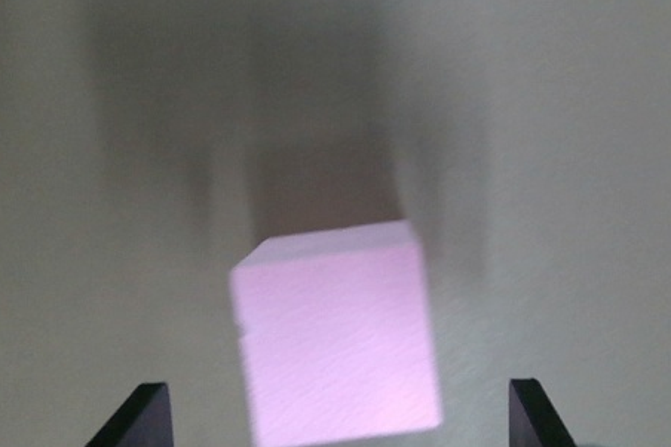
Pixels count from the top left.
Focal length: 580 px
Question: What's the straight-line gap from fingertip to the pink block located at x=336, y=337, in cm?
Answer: 1.7 centimeters.

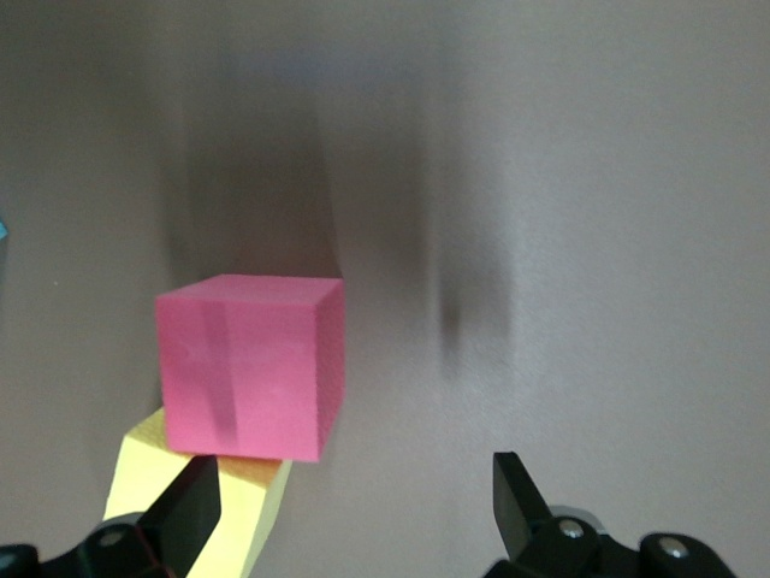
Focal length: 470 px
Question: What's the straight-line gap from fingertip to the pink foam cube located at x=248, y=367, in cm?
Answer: 5.1 centimeters.

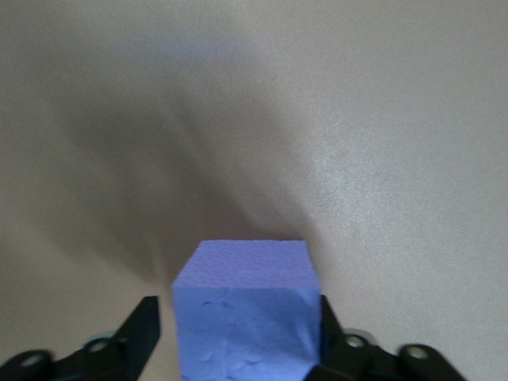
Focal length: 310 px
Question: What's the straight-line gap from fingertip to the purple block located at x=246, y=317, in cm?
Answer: 4.9 centimeters.

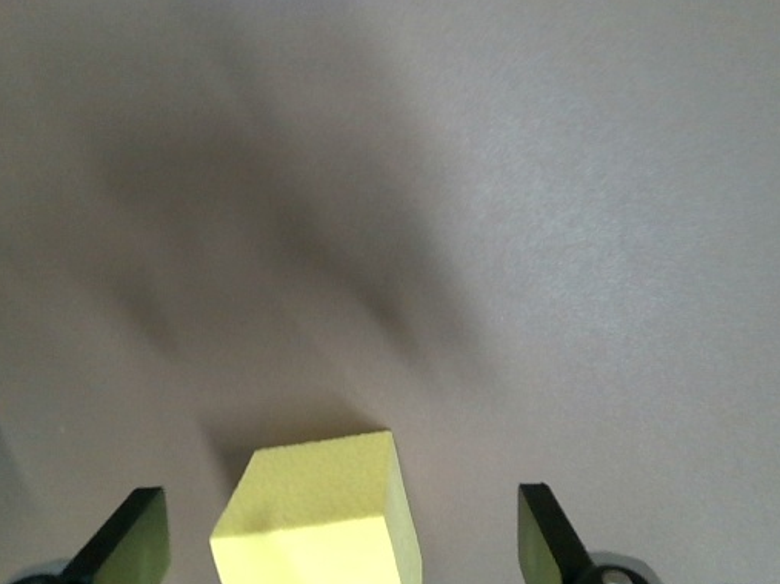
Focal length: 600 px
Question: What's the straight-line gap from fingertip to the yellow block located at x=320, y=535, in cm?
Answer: 3.2 centimeters.

